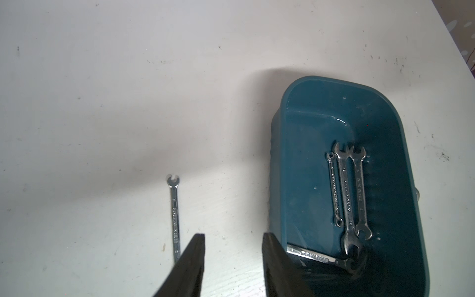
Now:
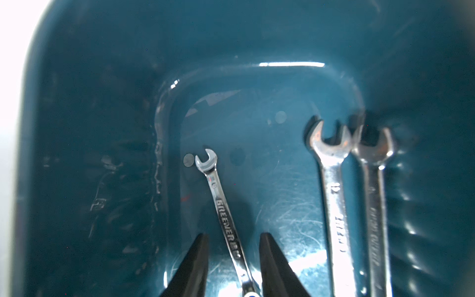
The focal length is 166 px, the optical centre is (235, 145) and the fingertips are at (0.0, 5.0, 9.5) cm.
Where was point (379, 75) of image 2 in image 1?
[360, 127]
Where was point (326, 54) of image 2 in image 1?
[340, 115]
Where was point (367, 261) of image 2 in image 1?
[356, 199]
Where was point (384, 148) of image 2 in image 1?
[363, 154]
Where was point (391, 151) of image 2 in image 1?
[364, 155]
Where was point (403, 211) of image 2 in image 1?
[369, 178]
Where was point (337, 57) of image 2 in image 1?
[344, 117]
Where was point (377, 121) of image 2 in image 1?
[359, 144]
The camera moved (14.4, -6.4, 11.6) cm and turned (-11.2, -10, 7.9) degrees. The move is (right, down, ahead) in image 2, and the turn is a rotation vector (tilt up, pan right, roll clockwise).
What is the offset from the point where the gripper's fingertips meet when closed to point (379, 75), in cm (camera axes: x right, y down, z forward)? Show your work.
In image 1: (360, 127)
Lens distortion: small
Without the rotation = (360, 127) rotated by (11.2, 10, -7.9) degrees = (415, 63)
Parallax in x = 415 − 379 = 36 px
Pixels from centre = 415 − 235 = 180 px
Depth = (focal length × move right − pixels from centre × move ahead) ÷ parallax = (166 × 14.4 − 180 × 11.6) ÷ 36 = (2390.4 − 2088) ÷ 36 = 302.4 ÷ 36 = 8.4 cm
Right of the camera ≈ 7.3 cm
Down from the camera ≈ -3.3 cm
Offset = (right, down, depth) − fingertips = (7.3, -3.3, 8.4) − (0.0, 5.0, 9.5) = (7.3, -8.3, -1.1) cm
Would the fingertips close on that exact spot? no
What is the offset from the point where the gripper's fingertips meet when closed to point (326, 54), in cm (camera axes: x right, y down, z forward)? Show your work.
In image 1: (340, 115)
Lens distortion: small
Without the rotation = (340, 115) rotated by (11.2, 10, -7.9) degrees = (387, 52)
Parallax in x = 387 − 326 = 61 px
Pixels from centre = 387 − 235 = 152 px
Depth = (focal length × move right − pixels from centre × move ahead) ÷ parallax = (166 × 14.4 − 152 × 11.6) ÷ 61 = (2390.4 − 1763.2) ÷ 61 = 627.2 ÷ 61 = 10.3 cm
Right of the camera ≈ 5.6 cm
Down from the camera ≈ -5.3 cm
Offset = (right, down, depth) − fingertips = (5.6, -5.3, 10.3) − (0.0, 5.0, 9.5) = (5.6, -10.3, 0.8) cm
Would the fingertips close on that exact spot? no
